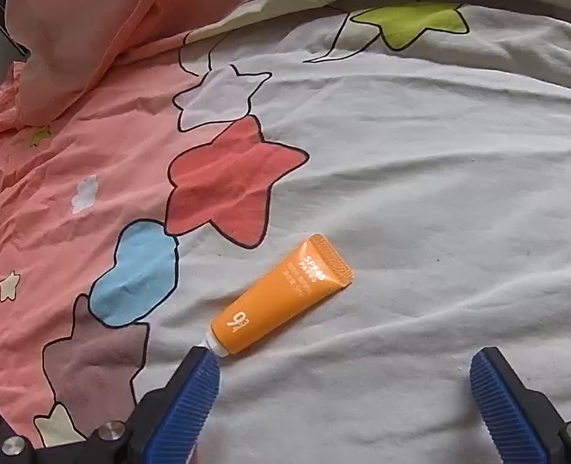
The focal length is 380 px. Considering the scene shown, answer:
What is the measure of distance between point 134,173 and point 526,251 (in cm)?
21.2

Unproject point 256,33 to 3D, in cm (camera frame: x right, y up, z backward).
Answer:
(-2.5, 14.1, -24.5)

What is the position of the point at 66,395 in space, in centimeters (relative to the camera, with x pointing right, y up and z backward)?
(-12.5, -8.6, -17.1)

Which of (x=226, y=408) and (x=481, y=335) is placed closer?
(x=481, y=335)

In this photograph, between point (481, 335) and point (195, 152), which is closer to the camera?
point (481, 335)

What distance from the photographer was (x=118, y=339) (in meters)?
0.170

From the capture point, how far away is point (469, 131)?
0.151 m

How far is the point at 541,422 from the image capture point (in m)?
0.063

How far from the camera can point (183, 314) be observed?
162 mm

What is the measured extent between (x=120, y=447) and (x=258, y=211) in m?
0.120

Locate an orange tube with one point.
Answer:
(280, 297)

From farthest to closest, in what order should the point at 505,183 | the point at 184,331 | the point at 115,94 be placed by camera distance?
the point at 115,94 → the point at 184,331 → the point at 505,183

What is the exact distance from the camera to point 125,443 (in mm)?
71

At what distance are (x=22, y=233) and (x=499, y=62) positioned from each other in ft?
1.124

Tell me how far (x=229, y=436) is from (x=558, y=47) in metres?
0.243

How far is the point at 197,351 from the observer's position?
0.364ft

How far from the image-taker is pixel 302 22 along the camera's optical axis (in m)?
0.229

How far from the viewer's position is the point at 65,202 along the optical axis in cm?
24.0

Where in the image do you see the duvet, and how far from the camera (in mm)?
[466,216], 134 mm
